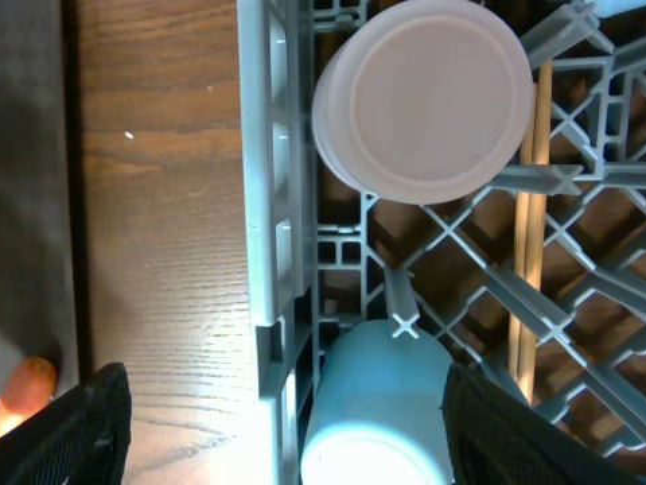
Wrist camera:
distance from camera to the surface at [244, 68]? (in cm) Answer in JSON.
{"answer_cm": 15.1}

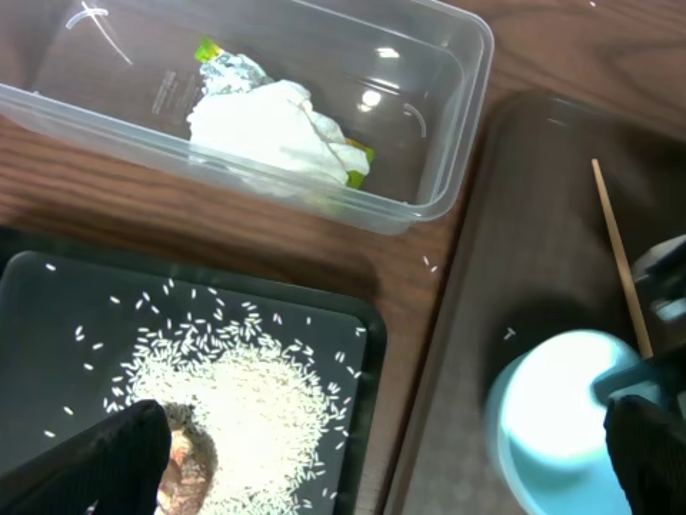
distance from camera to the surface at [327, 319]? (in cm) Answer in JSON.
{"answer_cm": 33.3}

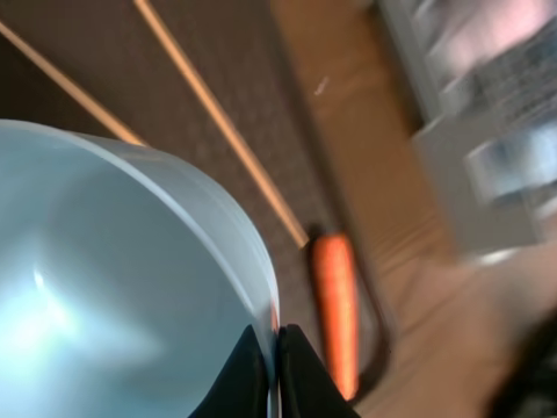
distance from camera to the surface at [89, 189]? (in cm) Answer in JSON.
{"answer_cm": 13.3}

